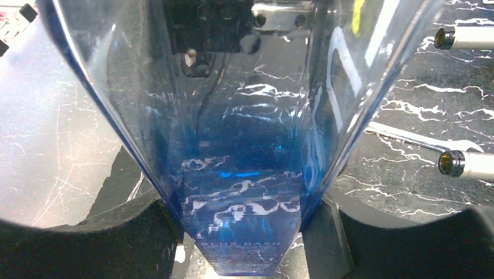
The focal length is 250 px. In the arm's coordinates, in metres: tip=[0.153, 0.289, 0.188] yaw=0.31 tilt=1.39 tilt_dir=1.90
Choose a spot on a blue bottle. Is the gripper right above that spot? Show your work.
Blue bottle: at (237, 86)
Where the gripper would land: (261, 228)
Error right in the image: about 0.009 m (as if seen from straight overhead; perspective puts the point's pixel left of the landing spot)
Error up in the image: about -0.012 m (as if seen from straight overhead; perspective puts the point's pixel above the landing spot)
Image right, in the arm's axes = (cos(yaw), sin(yaw)) = (cos(0.31), sin(0.31)) = (0.952, 0.305)
Image up, in the arm's axes = (-sin(yaw), cos(yaw)) = (-0.305, 0.952)
Move = error right * image right + error up * image up = 0.009 * (0.952, 0.305) + (-0.012) * (-0.305, 0.952) = (0.012, -0.009) m
New position = tip + move = (0.153, 0.289) + (0.012, -0.009) = (0.165, 0.280) m
Length of the move = sqrt(0.012^2 + (-0.009)^2) = 0.015 m
Lined up (within 0.02 m)? 0.015 < 0.02, so yes
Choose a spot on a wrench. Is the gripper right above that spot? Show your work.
Wrench: at (436, 143)
Where the gripper would land: (261, 228)
Error right in the image: about 0.225 m
Error up in the image: about 0.092 m
Image right, in the arm's axes = (cos(yaw), sin(yaw)) = (cos(0.31), sin(0.31)) = (0.952, 0.305)
Image up, in the arm's axes = (-sin(yaw), cos(yaw)) = (-0.305, 0.952)
Move = error right * image right + error up * image up = 0.225 * (0.952, 0.305) + 0.092 * (-0.305, 0.952) = (0.186, 0.156) m
New position = tip + move = (0.153, 0.289) + (0.186, 0.156) = (0.339, 0.445) m
Length of the move = sqrt(0.186^2 + 0.156^2) = 0.243 m
Lined up (within 0.02 m)? 0.243 >= 0.02, so no
